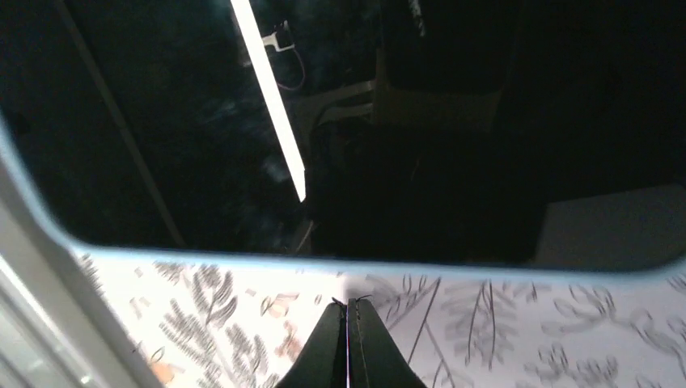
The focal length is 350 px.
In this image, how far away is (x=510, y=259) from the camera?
0.273 feet

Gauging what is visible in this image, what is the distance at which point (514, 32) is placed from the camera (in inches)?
2.66

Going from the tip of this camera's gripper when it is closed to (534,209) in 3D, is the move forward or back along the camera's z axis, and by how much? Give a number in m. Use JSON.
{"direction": "back", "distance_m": 0.018}

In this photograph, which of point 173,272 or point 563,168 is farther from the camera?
point 173,272

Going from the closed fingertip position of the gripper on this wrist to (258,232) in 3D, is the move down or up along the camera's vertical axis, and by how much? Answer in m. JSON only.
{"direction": "up", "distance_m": 0.025}

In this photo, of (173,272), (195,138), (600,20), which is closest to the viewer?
(600,20)

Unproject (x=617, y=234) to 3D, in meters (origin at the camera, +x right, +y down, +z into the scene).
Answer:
(0.060, 0.008, 0.076)

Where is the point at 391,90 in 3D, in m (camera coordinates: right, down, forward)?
(0.010, -0.023, 0.075)

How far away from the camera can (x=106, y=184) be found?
0.10 meters

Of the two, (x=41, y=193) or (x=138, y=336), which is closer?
(x=41, y=193)

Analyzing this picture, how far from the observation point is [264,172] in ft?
0.28

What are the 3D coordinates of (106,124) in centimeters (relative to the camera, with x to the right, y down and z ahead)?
(-6.1, -1.9, 8.9)

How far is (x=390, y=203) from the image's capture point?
3.27 inches

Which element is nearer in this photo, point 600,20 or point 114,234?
point 600,20

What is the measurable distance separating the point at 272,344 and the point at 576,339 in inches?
3.49

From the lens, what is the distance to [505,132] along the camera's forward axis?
7.4cm

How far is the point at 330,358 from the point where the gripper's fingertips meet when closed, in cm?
3.3

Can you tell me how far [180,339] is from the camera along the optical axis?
12.3cm

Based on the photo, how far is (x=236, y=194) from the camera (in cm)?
8.9

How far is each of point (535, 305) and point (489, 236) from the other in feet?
0.08

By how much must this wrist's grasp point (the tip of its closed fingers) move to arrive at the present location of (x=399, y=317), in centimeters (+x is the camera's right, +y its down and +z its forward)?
(1.4, 0.0, 0.3)

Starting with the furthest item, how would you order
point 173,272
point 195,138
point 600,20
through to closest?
point 173,272, point 195,138, point 600,20

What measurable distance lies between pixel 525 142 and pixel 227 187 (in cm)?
7.1

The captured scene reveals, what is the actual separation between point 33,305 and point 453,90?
0.16m

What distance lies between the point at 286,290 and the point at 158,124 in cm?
5.7

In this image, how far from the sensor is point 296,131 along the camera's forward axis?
81 millimetres

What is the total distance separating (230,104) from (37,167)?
6.3cm
